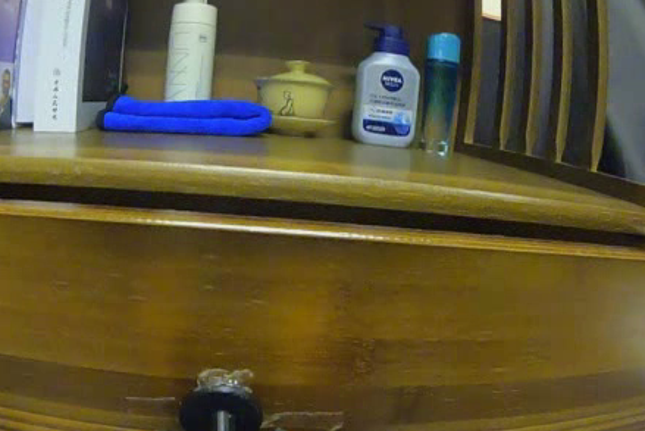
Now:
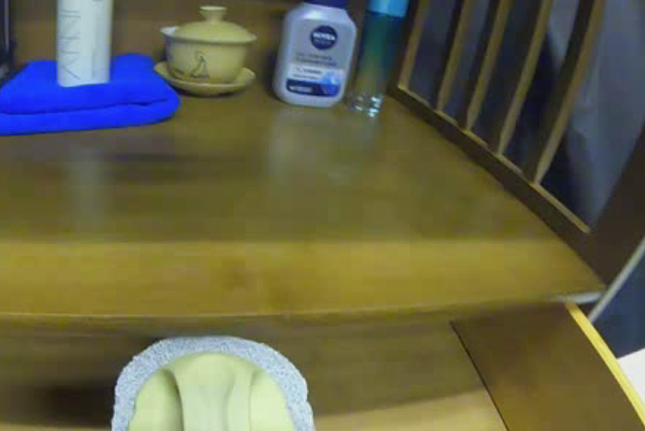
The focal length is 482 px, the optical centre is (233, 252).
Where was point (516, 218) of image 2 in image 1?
[578, 190]
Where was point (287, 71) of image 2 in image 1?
[363, 113]
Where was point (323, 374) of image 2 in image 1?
hidden
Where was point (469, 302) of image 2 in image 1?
[543, 203]
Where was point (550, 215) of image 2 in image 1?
[609, 186]
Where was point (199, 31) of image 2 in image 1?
[286, 76]
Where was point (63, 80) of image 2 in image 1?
[172, 99]
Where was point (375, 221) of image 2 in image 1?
[448, 174]
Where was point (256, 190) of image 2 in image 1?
[341, 157]
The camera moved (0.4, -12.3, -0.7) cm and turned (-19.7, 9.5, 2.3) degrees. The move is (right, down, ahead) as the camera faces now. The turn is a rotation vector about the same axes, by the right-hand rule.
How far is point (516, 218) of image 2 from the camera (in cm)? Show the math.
Match in image 1: (578, 190)
Lens distortion: too large to triangulate
Estimated depth ≈ 27.2 cm
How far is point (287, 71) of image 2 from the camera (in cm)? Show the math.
Match in image 1: (363, 113)
Lens distortion: too large to triangulate
Estimated depth ≈ 37.3 cm
